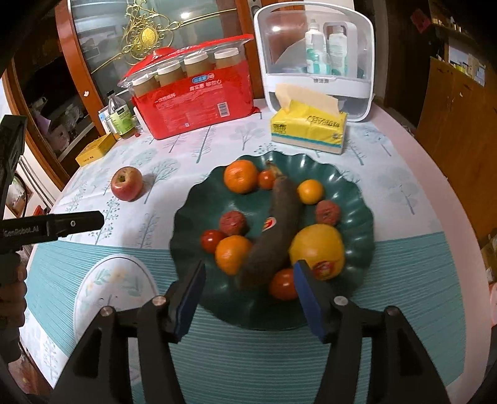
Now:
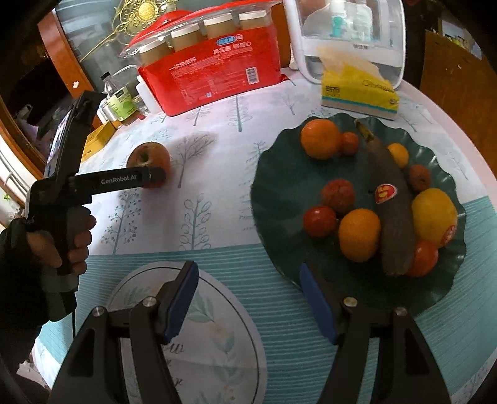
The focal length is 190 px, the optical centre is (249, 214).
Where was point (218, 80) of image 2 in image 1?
[194, 113]
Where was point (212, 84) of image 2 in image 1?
[189, 116]
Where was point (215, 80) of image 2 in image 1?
[191, 113]
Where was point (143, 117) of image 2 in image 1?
[138, 134]
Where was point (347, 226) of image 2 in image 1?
[221, 247]
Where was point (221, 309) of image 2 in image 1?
[147, 289]
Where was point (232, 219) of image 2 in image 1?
[168, 231]
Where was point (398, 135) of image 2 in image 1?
[323, 171]
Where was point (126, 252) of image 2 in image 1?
[103, 244]
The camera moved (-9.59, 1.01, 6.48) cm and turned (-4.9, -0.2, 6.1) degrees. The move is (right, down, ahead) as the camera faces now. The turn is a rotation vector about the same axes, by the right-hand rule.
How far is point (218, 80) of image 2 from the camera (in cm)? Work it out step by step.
Match in image 1: (194, 113)
Lens distortion: too large to triangulate
Depth by eye ≈ 31.3 cm
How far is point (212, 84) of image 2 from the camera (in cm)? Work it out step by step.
Match in image 1: (189, 116)
Lens distortion: too large to triangulate
Depth by eye ≈ 31.9 cm
